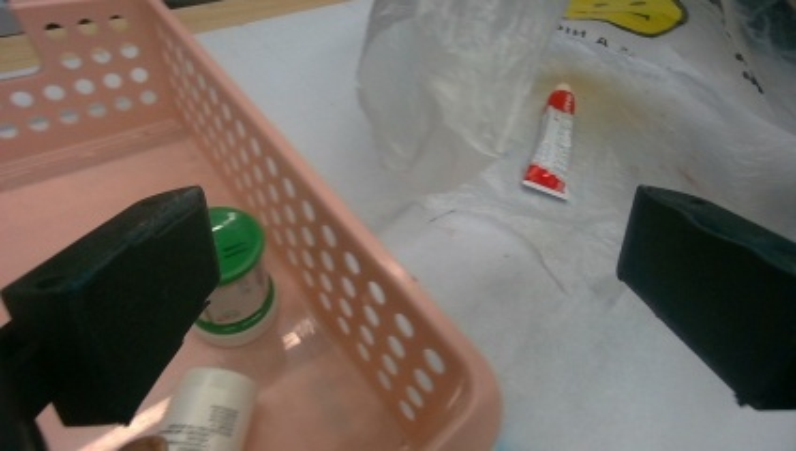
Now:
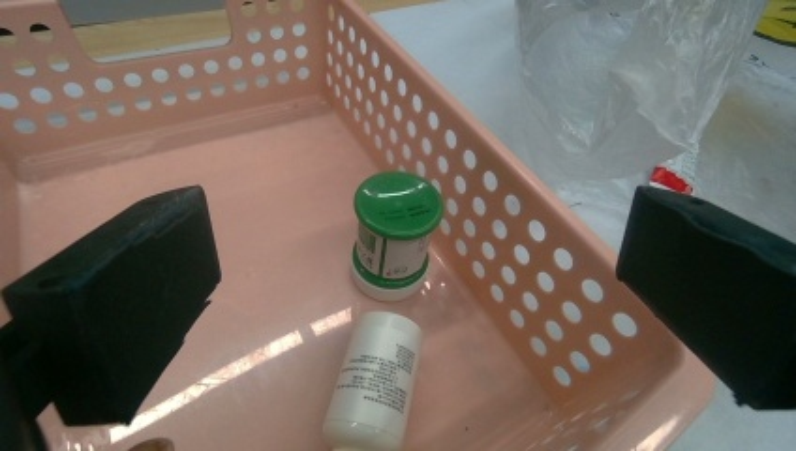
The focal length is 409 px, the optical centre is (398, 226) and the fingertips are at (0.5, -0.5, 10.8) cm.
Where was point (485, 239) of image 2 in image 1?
[320, 270]
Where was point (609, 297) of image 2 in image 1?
[417, 333]
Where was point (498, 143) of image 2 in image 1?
[312, 170]
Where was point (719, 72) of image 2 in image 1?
[517, 77]
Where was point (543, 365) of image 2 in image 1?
[392, 398]
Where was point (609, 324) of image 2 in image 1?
[423, 359]
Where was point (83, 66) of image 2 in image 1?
out of view
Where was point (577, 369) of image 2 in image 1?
[414, 403]
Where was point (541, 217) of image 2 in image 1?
[351, 249]
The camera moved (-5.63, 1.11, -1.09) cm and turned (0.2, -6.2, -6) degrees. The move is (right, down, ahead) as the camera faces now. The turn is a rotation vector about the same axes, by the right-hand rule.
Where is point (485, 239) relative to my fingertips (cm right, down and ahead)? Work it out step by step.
In image 1: (320, 270)
Lens distortion: small
With the camera's turn undone = (320, 270) rotated by (-0.2, 6.2, 6) degrees = (361, 265)
Parallax in x = 361 - 485 = -124 px
Pixels from centre = 361 - 398 = -37 px
Depth = (focal length · move right - pixels from centre · move ahead) / parallax = (409 · (-5.63) - (-37) · (-1.09)) / (-124) = (-2302.67 - 40.33) / (-124) = -2343 / (-124) = 18.9 cm
Right of the camera = (x - centre x) · depth / focal length = (485 - 398) · 18.9 / 409 = 4.0 cm
Down from the camera = (y - centre y) · depth / focal length = (239 - 226) · 18.9 / 409 = 0.6 cm
Offset = (right, down, depth) - fingertips = (4.0, 0.6, 18.9) - (0.5, -0.5, 10.8) = (3.5, 1.1, 8.1) cm
Is that point where the fingertips would close? no
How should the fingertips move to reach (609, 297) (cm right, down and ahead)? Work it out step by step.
In image 1: (417, 333)
Lens distortion: small
With the camera's turn undone = (417, 333) rotated by (-0.2, 6.2, 6) degrees = (450, 339)
Parallax in x = 450 - 609 = -159 px
Pixels from centre = 450 - 398 = 52 px
Depth = (focal length · move right - pixels from centre · move ahead) / parallax = (409 · (-5.63) - 52 · (-1.09)) / (-159) = (-2302.67 - (-56.68)) / (-159) = -2245.99 / (-159) = 14.1 cm
Right of the camera = (x - centre x) · depth / focal length = (609 - 398) · 14.1 / 409 = 7.3 cm
Down from the camera = (y - centre y) · depth / focal length = (297 - 226) · 14.1 / 409 = 2.4 cm
Offset = (right, down, depth) - fingertips = (7.3, 2.4, 14.1) - (0.5, -0.5, 10.8) = (6.8, 2.9, 3.3) cm
Is that point where the fingertips would close? no
